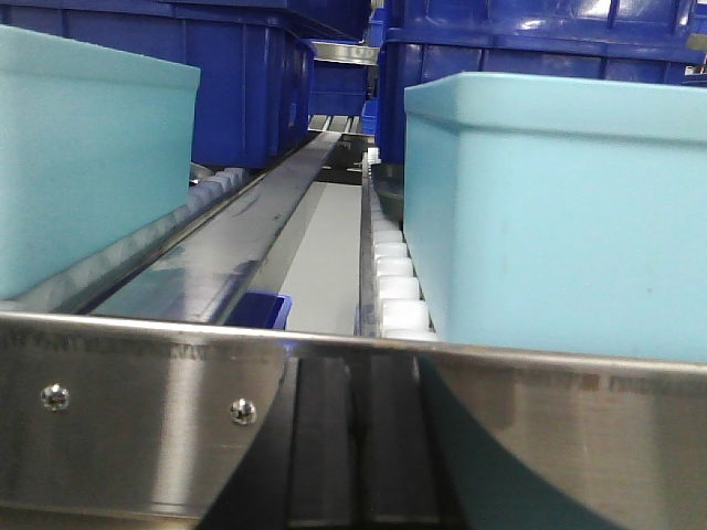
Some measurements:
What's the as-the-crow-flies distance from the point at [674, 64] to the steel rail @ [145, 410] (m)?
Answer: 0.62 m
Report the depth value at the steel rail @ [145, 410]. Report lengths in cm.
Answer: 17 cm
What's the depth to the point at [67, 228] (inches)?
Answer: 10 in
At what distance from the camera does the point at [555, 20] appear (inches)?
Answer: 25 in
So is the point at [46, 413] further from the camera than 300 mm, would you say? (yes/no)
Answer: no
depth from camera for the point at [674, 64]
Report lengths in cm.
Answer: 58 cm
